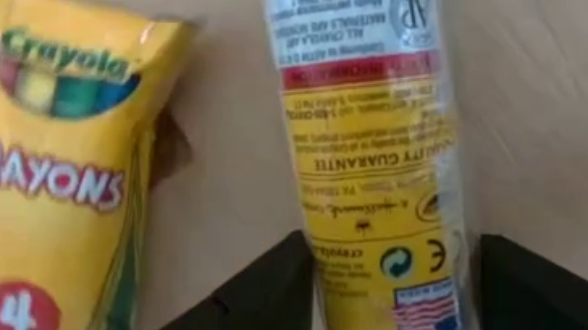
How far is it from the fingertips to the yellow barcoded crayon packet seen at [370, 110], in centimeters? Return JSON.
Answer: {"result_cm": 3.5}
